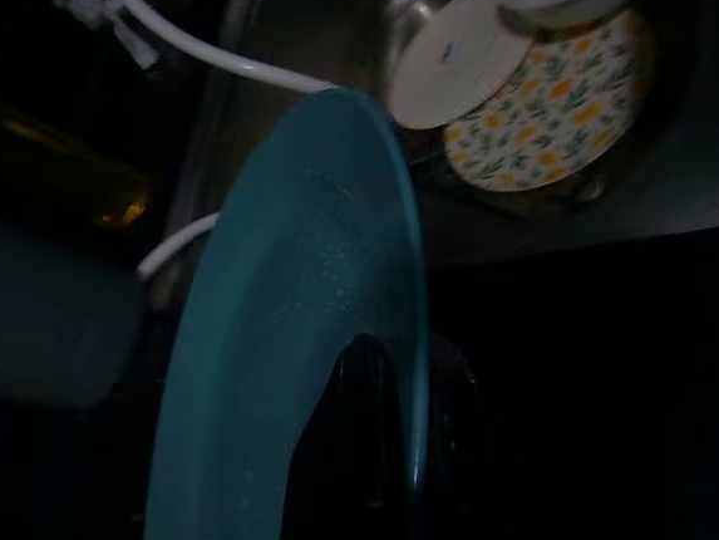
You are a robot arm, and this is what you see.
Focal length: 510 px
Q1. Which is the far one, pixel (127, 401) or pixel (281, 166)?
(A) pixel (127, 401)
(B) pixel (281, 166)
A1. A

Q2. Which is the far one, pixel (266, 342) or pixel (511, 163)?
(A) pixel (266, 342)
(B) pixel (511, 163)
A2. B

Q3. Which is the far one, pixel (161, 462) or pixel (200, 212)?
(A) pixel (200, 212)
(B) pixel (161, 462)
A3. A

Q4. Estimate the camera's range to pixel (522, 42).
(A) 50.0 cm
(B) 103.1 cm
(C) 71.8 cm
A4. A

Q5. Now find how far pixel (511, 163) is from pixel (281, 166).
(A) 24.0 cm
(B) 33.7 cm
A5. B

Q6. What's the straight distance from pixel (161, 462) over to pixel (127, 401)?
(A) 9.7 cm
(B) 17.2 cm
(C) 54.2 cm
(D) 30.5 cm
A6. B

